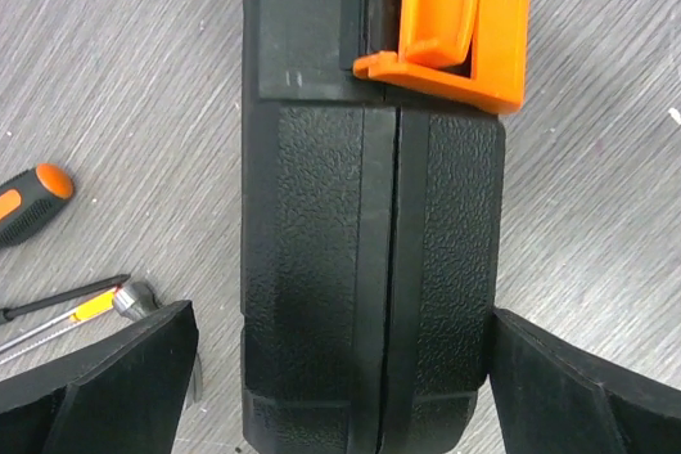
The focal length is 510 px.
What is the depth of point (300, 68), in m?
0.12
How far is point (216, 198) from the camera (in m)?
0.28
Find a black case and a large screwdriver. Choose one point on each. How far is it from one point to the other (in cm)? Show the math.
Black case: at (373, 181), depth ≈ 11.9 cm
Large screwdriver: at (16, 211), depth ≈ 27.2 cm
Offset across the image ≈ 18.6 cm
Depth offset = 27.2 − 11.9 = 15.3 cm
Straight-line distance = √(offset across the image² + depth offset²) = √(18.6² + 15.3²) = 24.1 cm
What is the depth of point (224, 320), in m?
0.28
